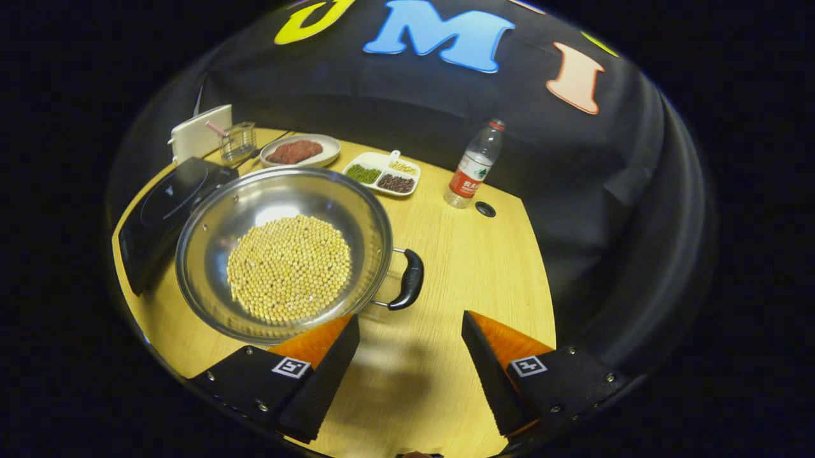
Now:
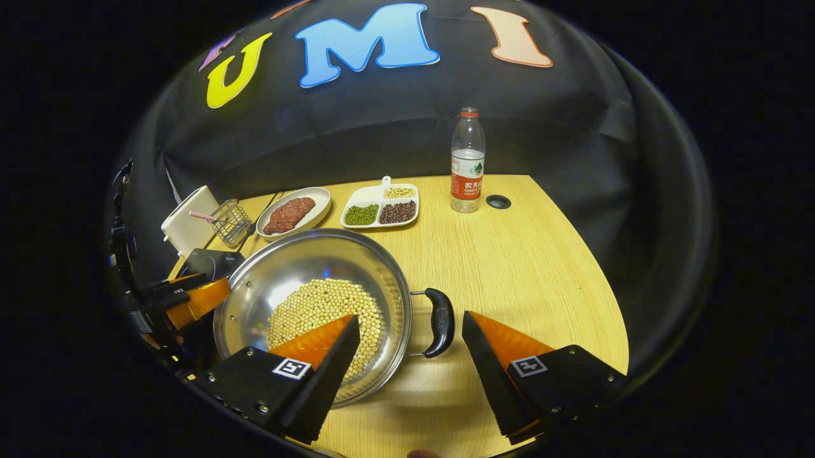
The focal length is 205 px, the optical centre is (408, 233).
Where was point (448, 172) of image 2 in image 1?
[453, 167]
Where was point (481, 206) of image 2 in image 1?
[469, 206]
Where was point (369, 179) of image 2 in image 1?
[380, 148]
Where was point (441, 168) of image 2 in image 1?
[447, 163]
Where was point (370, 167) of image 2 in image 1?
[385, 138]
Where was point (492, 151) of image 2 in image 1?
[499, 164]
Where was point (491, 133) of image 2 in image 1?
[507, 149]
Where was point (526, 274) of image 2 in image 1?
[486, 274]
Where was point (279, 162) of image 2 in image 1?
[305, 106]
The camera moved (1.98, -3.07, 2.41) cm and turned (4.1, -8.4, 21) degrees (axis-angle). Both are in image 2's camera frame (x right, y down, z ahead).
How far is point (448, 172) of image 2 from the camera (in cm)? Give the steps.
Same point in image 1: (453, 167)
Lens distortion: too large to triangulate
Depth ≈ 51.8 cm
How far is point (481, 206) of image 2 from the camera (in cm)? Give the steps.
Same point in image 1: (469, 206)
Lens distortion: small
Without the rotation = (469, 206) rotated by (-4.1, 8.4, -21) degrees = (490, 193)
Disparity in y = 193 - 206 = -13 px
Pixels from centre = 193 - 233 = -40 px
Depth = (focal length * move down - pixels from centre * move ahead) / disparity = (205 * (-3.07) - (-40) * 2.41) / (-13) = (-629.35 - (-96.4)) / (-13) = -532.95 / (-13) = 41.0 cm
